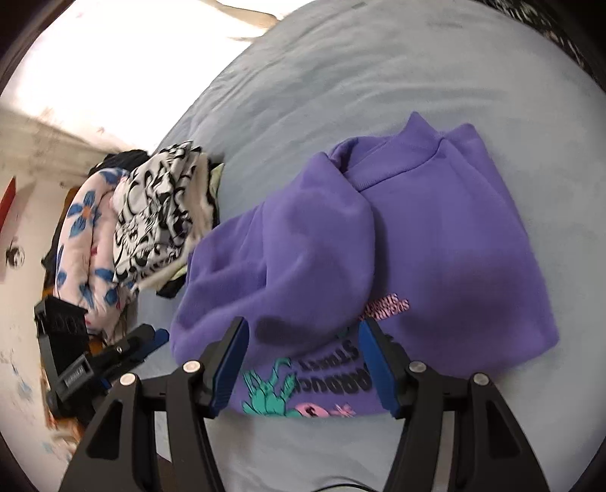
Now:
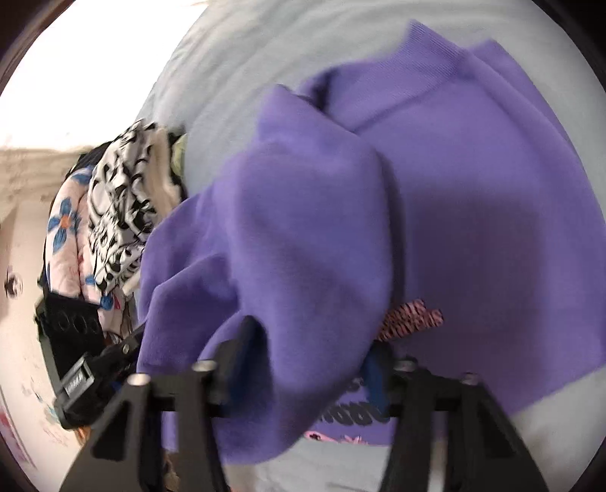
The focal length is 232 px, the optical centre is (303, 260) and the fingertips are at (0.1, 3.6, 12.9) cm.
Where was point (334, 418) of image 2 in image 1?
[329, 388]
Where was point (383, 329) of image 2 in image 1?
[369, 312]
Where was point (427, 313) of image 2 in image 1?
[398, 302]
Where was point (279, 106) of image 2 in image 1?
[320, 167]
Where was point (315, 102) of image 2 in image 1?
[339, 165]
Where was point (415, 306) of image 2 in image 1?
[391, 298]
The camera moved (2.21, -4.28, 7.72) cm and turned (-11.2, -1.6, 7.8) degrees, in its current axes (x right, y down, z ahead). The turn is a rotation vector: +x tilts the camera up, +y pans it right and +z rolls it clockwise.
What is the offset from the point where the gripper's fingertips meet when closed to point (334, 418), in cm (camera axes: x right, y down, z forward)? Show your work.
Same point in image 1: (329, 388)
Lens distortion: too large to triangulate
Estimated depth ≈ 15.0 cm
Right of the camera ≈ 2.4 cm
Down from the camera ≈ 12.4 cm
Offset = (right, down, depth) - fingertips = (2.4, 12.4, 15.0) - (0.1, 3.6, 12.9) = (2.3, 8.8, 2.1) cm
Would the fingertips close on that exact spot? no
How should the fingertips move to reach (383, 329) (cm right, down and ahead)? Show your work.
Same point in image 1: (369, 312)
Lens distortion: small
Corrected for the turn = (369, 312) rotated by (11.2, 1.6, -7.8) degrees = (378, 256)
Parallax in y = 256 - 329 = -73 px
Pixels from centre = 256 - 260 = -4 px
Depth = (focal length · move down - pixels from centre · move ahead) / parallax = (232 · (-4.28) - (-4) · 7.72) / (-73) = (-992.96 - (-30.88)) / (-73) = -962.08 / (-73) = 13.2 cm
Right of the camera ≈ 4.9 cm
Down from the camera ≈ 4.2 cm
Offset = (right, down, depth) - fingertips = (4.9, 4.2, 13.2) - (0.1, 3.6, 12.9) = (4.8, 0.6, 0.3) cm
Would the fingertips close on that exact spot? maybe
